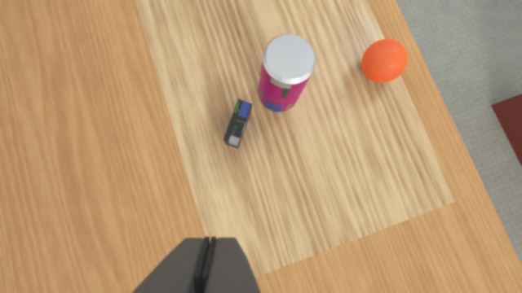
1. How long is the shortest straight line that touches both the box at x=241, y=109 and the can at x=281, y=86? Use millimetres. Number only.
20
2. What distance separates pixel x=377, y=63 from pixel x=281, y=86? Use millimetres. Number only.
171
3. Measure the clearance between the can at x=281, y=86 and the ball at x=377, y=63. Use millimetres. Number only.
104
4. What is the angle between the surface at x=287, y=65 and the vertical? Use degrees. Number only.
90
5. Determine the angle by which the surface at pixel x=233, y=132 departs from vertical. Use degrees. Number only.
90
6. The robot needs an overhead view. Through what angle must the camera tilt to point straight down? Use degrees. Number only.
11
